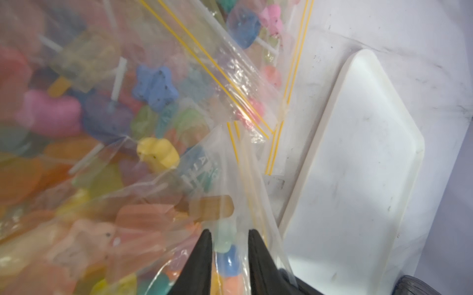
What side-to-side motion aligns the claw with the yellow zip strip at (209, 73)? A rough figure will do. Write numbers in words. Left fifteen millimetres
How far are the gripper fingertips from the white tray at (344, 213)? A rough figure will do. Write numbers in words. One hundred ninety-four millimetres
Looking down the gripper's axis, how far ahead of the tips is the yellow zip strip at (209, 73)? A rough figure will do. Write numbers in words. Forty-eight millimetres
